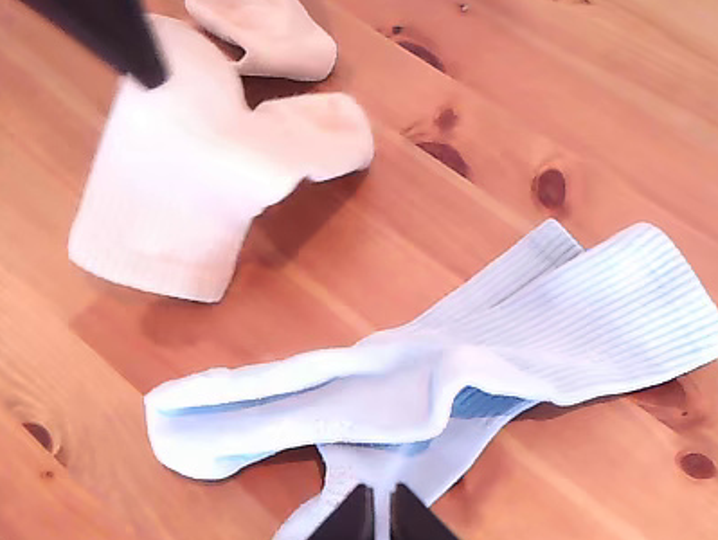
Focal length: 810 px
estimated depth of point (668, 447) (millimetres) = 335
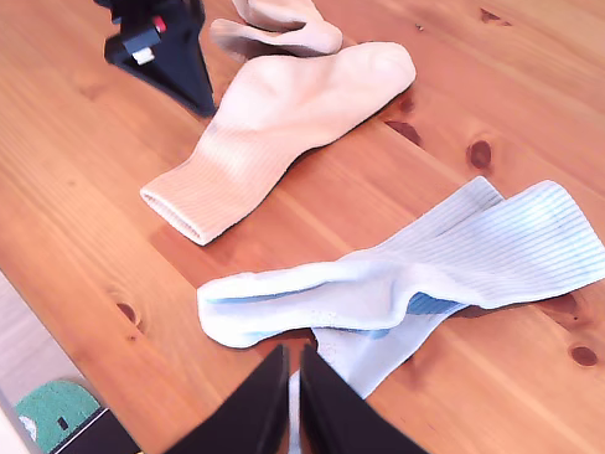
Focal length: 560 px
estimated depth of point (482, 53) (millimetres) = 446
